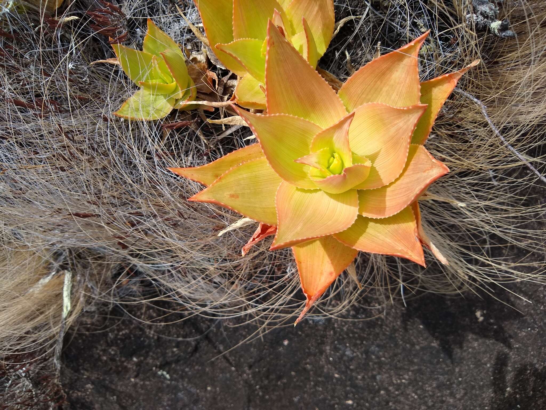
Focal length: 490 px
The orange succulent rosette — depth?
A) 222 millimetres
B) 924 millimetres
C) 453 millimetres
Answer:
C)
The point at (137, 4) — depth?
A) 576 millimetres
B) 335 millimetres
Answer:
A)
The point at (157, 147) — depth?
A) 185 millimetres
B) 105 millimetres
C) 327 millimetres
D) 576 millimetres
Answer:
D)
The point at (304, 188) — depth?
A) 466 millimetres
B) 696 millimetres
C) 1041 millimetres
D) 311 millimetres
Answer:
A)
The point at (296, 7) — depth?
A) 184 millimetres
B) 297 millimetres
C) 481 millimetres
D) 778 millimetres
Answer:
C)
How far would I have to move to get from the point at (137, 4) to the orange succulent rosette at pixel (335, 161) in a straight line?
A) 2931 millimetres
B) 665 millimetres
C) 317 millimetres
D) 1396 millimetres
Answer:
C)
